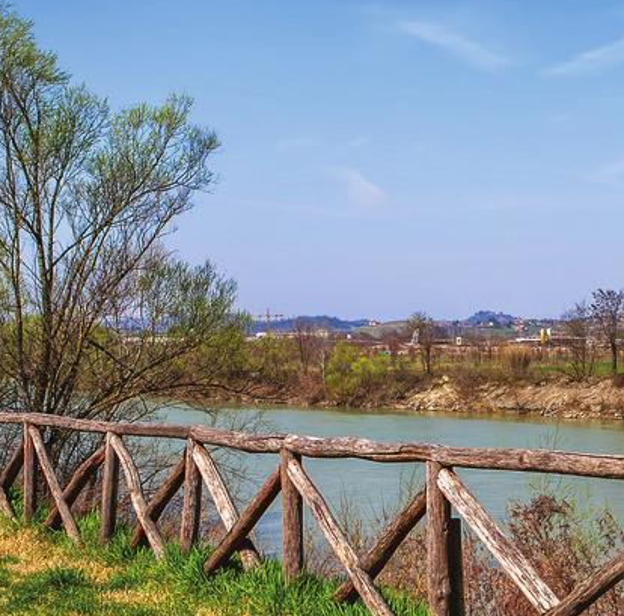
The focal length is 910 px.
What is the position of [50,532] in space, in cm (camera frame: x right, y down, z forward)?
(-275, 237, 956)

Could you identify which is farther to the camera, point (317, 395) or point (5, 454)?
point (317, 395)

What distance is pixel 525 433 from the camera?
41946mm

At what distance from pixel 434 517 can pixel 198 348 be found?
44.1ft

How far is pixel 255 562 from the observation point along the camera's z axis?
7246 mm

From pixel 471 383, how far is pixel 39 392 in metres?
47.6

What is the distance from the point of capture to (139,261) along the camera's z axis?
18595 mm

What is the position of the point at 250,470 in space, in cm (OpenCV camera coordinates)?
(-168, 450, 2502)

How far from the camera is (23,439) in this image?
1039cm

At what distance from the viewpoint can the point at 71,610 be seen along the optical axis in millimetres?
6843

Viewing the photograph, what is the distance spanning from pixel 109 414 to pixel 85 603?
11182mm

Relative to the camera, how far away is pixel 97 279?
18344 mm

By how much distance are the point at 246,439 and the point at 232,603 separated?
1.26 metres

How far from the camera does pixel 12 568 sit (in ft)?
27.0

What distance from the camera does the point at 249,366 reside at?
19685 millimetres

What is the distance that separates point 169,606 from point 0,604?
1327 mm

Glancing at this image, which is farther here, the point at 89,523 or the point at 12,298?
the point at 12,298

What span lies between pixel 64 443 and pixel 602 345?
56.0 meters

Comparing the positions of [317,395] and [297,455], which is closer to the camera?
[297,455]

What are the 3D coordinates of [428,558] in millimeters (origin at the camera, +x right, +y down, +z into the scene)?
(747, 1601, 5750)

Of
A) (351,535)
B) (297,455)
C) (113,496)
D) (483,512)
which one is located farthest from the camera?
(351,535)

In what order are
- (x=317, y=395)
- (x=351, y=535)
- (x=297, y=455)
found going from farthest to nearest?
(x=317, y=395)
(x=351, y=535)
(x=297, y=455)

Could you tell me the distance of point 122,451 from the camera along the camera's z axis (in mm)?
8775
